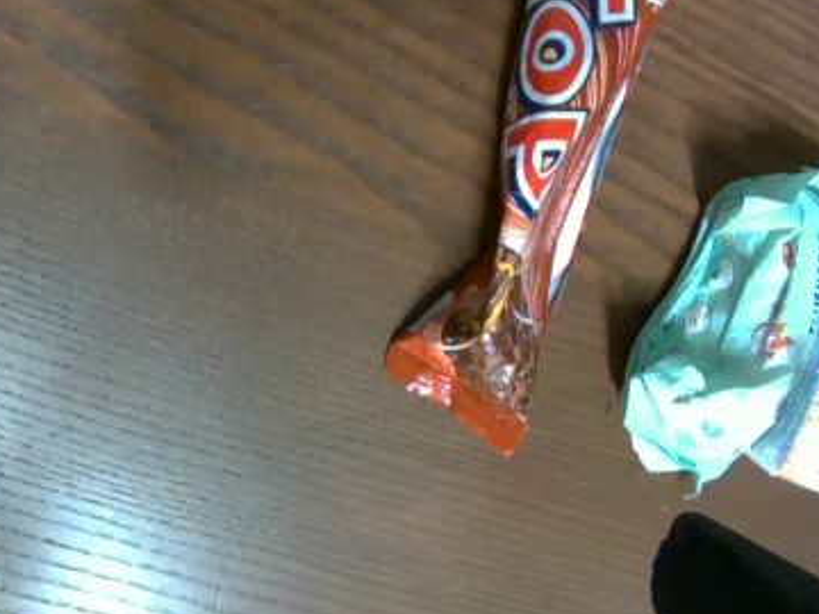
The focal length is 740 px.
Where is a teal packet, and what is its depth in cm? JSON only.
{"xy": [717, 355], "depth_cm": 24.2}
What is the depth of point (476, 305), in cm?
23.3
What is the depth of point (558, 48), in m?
0.218
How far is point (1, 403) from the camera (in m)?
0.239
